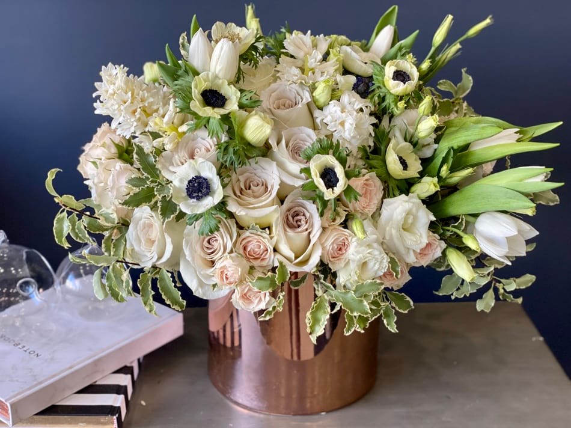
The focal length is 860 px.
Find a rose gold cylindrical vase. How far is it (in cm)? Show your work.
Position in the image: (288, 357)
Edges: (210, 347), (375, 371)
Span in pixels = √((375 - 210)² + (371 - 347)²) = 167 px
Actual span ≈ 16.7 cm
Depth = focal length × actual span / span in pixels = 860 × 16.7 / 167 = 86.0 cm
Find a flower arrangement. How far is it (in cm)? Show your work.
Position in the image: (302, 175)
Edges: (50, 172), (555, 183)
Span in pixels = √((555 - 50)² + (183 - 172)²) = 505 px
Actual span ≈ 43.7 cm
Depth = focal length × actual span / span in pixels = 860 × 43.7 / 505 = 74.4 cm
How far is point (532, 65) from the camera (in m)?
1.09
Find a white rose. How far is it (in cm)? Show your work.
Position in the image: (298, 234)
Edges: (296, 190), (300, 271)
Span in pixels = √((300 - 296)² + (271 - 190)²) = 81 px
Actual span ≈ 6.8 cm
Depth = focal length × actual span / span in pixels = 860 × 6.8 / 81 = 72.2 cm
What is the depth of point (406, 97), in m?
0.76
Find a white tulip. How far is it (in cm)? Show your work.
Position in the image: (502, 235)
Edges: (473, 228), (536, 235)
Span in pixels = √((536 - 473)² + (235 - 228)²) = 63 px
Actual span ≈ 5.5 cm
Depth = focal length × actual span / span in pixels = 860 × 5.5 / 63 = 75.1 cm
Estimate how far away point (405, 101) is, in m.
0.76
